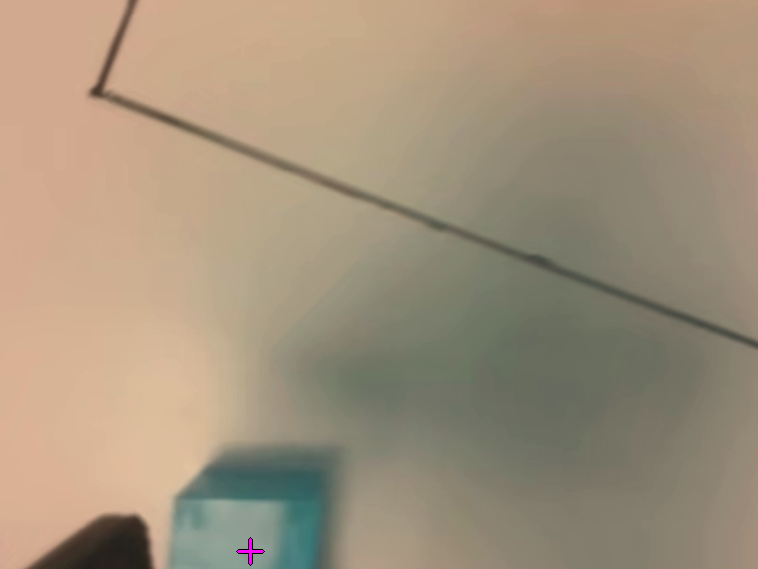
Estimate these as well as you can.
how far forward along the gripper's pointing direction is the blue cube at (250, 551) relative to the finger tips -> approximately 9.5cm
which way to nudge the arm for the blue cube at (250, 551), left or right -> left
